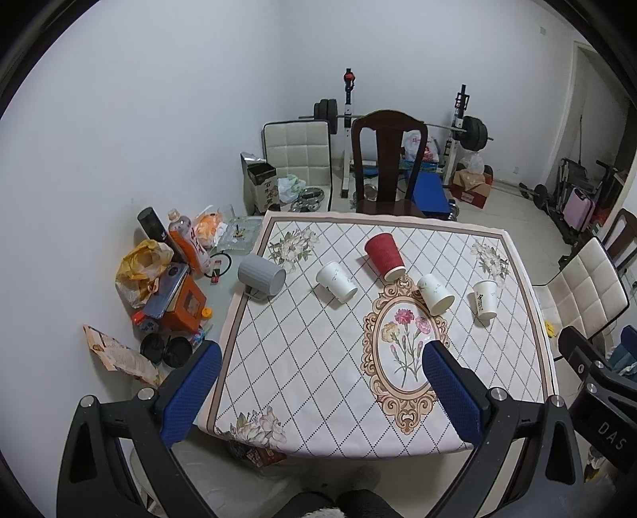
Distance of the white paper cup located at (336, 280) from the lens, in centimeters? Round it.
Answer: 59 cm
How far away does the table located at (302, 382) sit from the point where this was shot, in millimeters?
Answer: 492 mm
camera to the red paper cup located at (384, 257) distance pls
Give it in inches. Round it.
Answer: 24 in
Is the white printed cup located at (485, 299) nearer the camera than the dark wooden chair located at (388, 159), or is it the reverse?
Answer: the white printed cup
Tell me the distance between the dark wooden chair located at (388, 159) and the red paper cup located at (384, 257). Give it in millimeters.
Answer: 872 mm
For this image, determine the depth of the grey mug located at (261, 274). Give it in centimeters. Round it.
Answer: 59 cm
